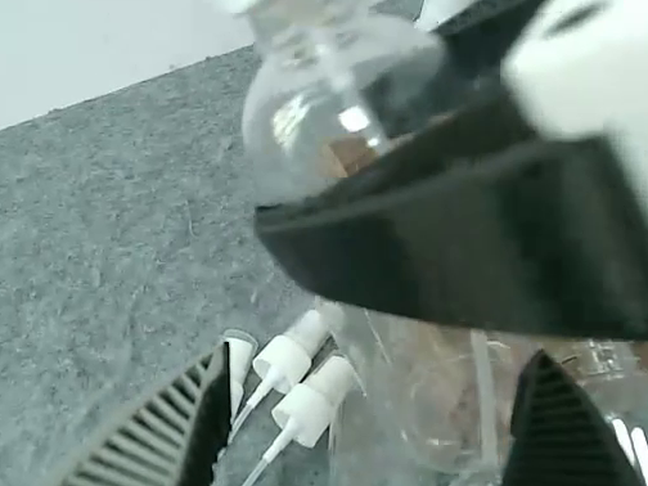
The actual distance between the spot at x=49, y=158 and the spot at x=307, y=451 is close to 26.6 cm.
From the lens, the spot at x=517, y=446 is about 9.4 cm away.
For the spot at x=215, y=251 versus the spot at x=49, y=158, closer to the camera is the spot at x=215, y=251.
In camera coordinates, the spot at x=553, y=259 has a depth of 6.1 cm.
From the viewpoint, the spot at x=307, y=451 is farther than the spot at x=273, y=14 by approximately 13.9 cm.
